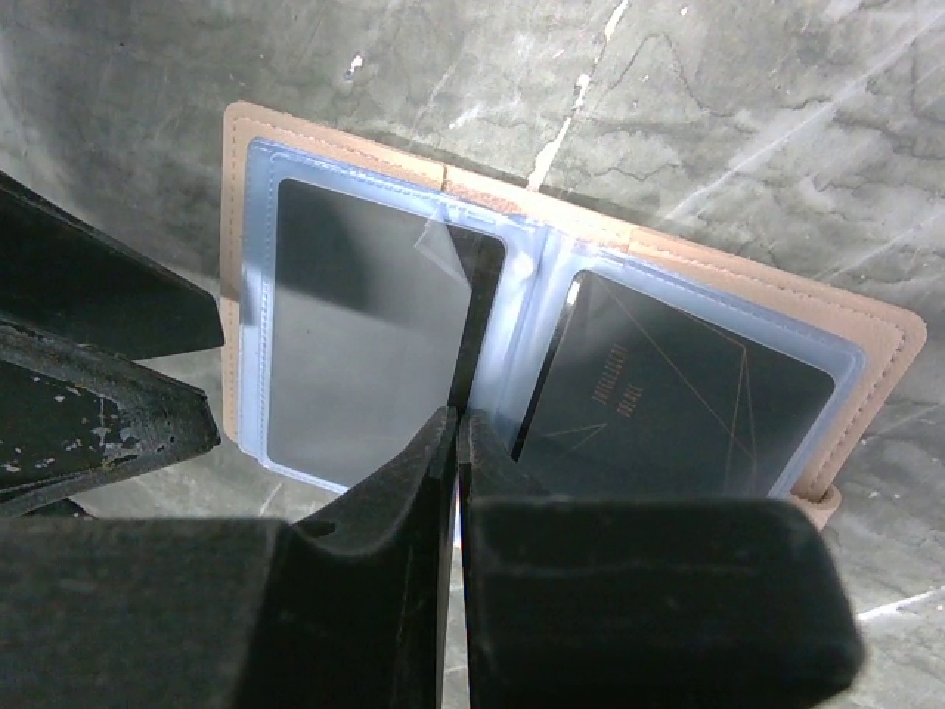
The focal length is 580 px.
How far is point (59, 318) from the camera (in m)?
0.131
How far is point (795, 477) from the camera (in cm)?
11.5
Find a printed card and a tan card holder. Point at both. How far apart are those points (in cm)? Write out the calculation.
Printed card: pixel (666, 399), depth ≈ 12.2 cm
Tan card holder: pixel (871, 333), depth ≈ 11.2 cm
Gap in the image plane ≈ 3.9 cm
Depth gap = 12.2 - 11.2 = 1.0 cm
Straight-line distance = √(gap in the image plane² + depth gap²) = √(3.9² + 1.0²) = 4.0 cm
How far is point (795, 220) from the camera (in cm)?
11.2
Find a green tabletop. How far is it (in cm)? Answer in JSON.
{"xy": [768, 90], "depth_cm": 10.5}
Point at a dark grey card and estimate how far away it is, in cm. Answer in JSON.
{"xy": [369, 340], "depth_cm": 14.5}
